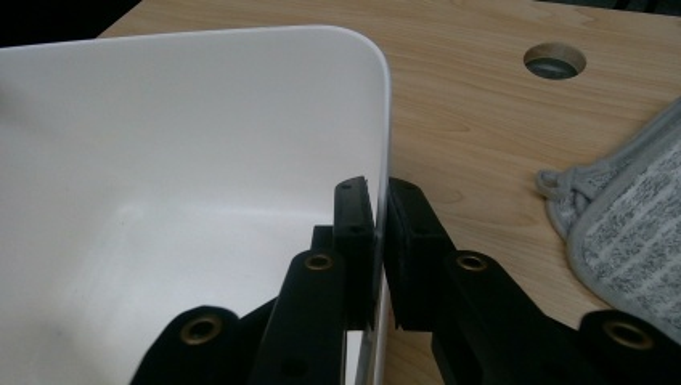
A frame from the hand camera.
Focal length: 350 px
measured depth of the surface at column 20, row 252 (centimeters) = 23.3
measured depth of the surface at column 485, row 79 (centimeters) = 31.1
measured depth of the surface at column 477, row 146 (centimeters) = 27.5
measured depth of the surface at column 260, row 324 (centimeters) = 6.6
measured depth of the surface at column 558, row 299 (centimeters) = 20.8
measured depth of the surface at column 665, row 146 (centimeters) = 21.6
